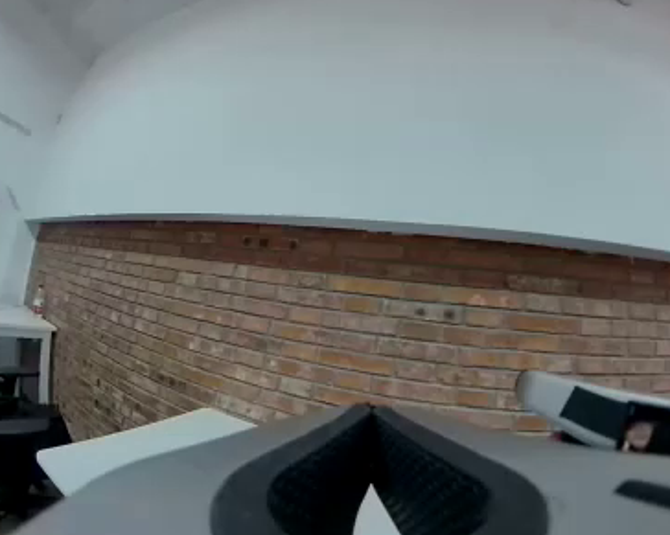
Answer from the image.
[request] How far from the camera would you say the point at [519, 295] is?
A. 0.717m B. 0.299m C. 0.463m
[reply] A
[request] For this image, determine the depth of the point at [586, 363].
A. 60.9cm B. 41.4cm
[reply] A
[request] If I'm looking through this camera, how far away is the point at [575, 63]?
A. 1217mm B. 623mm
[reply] B
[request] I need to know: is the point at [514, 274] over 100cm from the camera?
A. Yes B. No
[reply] B
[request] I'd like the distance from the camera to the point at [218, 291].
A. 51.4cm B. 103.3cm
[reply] B
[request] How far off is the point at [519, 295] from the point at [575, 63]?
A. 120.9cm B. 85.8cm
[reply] B
